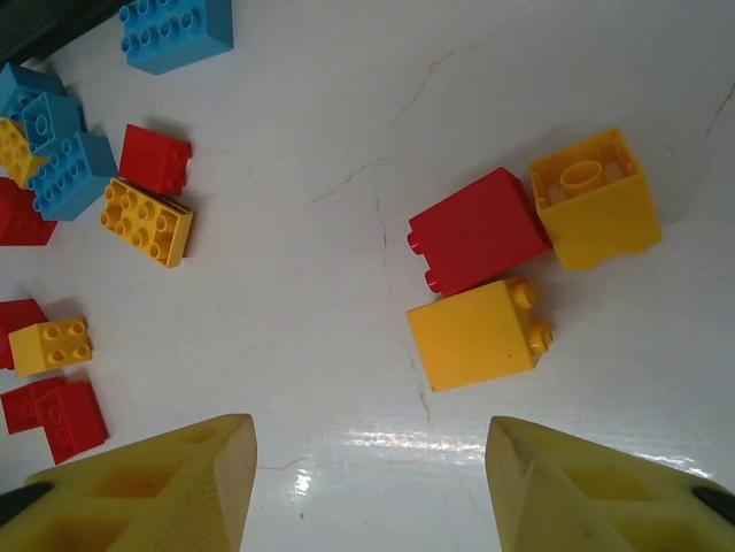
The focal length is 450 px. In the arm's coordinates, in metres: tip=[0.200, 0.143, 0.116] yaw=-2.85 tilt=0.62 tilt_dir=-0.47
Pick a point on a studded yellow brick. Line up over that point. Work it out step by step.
Studded yellow brick: at (47, 345)
Where the gripper would land: (467, 362)
Error right in the image: about -0.283 m
Error up in the image: about -0.024 m, ignoring height (the point only appears above the landing spot because of the viewpoint)
Image right, in the arm's axes = (cos(yaw), sin(yaw)) = (cos(-2.85), sin(-2.85)) = (-0.958, -0.287)
Image up, in the arm's axes = (-sin(yaw), cos(yaw)) = (0.287, -0.958)
Move = error right * image right + error up * image up = -0.283 * (-0.958, -0.287) + (-0.024) * (0.287, -0.958) = (0.264, 0.104) m
Target = tip + move = (0.200, 0.143) + (0.264, 0.104) = (0.464, 0.247) m
Length of the move = sqrt(0.264^2 + 0.104^2) = 0.284 m
Lined up before moving (within 0.02 m)? 0.284 >= 0.02, so no
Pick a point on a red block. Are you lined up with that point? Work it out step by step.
Red block: at (484, 230)
Where the gripper would land: (467, 362)
Error right in the image: about 0.005 m
Error up in the image: about 0.045 m
Image right, in the arm's axes = (cos(yaw), sin(yaw)) = (cos(-2.85), sin(-2.85)) = (-0.958, -0.287)
Image up, in the arm's axes = (-sin(yaw), cos(yaw)) = (0.287, -0.958)
Move = error right * image right + error up * image up = 0.005 * (-0.958, -0.287) + 0.045 * (0.287, -0.958) = (0.008, -0.045) m
Target = tip + move = (0.200, 0.143) + (0.008, -0.045) = (0.208, 0.098) m
Length of the move = sqrt(0.008^2 + (-0.045)^2) = 0.046 m
Lined up (within 0.02 m)? 0.046 >= 0.02, so no
